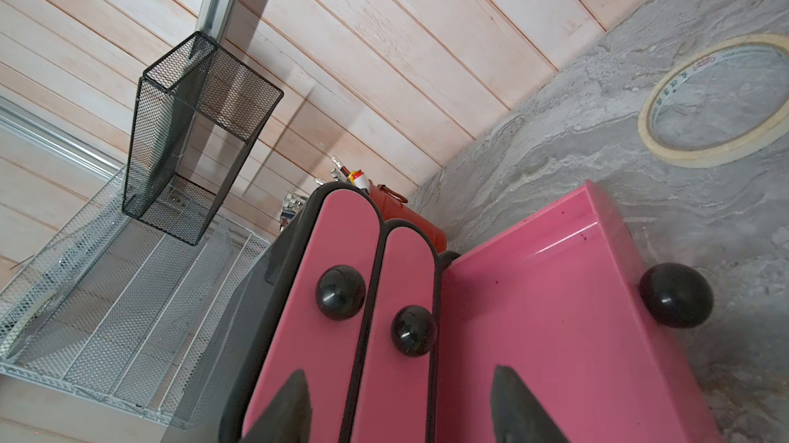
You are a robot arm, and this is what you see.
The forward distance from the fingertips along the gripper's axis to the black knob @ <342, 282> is 10 cm.
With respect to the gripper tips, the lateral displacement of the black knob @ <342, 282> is 4 cm left.
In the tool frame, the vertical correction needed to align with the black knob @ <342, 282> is 5 cm down.
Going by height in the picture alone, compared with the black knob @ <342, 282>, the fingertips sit lower.
